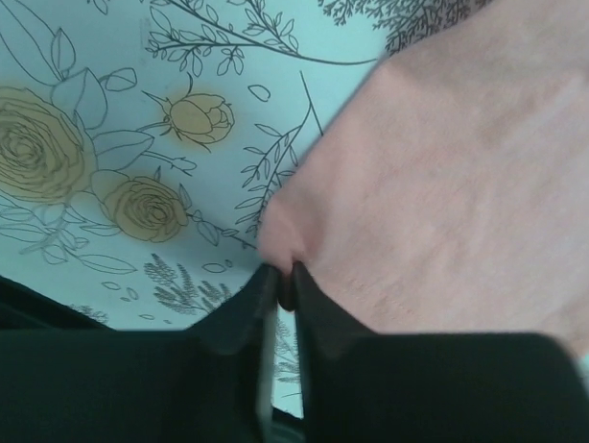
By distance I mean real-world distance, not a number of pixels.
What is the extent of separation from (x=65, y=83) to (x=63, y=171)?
0.096ft

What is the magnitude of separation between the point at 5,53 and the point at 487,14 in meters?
0.135

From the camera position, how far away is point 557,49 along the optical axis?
114 mm

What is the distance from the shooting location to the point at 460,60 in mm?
113

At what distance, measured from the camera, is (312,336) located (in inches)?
3.02

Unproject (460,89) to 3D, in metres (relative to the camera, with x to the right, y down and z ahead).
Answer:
(0.052, -0.041, 0.118)

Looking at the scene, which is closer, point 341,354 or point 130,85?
point 341,354

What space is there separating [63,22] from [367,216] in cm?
11.1

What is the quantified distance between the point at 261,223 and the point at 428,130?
0.215 feet

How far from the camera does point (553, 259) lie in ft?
0.535

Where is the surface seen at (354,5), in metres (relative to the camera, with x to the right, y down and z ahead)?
(0.016, -0.059, 0.103)

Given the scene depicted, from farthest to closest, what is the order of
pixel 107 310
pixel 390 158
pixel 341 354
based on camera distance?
pixel 107 310, pixel 390 158, pixel 341 354

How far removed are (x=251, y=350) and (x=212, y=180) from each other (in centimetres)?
7.1

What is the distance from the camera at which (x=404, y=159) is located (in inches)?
5.09

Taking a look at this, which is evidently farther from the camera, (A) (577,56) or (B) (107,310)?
(B) (107,310)

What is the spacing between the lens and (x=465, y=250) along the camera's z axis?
0.155m

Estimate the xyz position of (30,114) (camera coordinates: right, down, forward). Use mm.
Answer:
(-79, -32, 110)

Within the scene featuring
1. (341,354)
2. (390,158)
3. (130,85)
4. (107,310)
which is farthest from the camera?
(107,310)

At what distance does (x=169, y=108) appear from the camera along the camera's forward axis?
0.113 m

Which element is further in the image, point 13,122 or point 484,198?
point 484,198

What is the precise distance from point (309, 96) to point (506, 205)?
8.8 cm

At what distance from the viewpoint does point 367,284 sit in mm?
159

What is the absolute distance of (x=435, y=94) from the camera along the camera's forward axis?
0.388ft
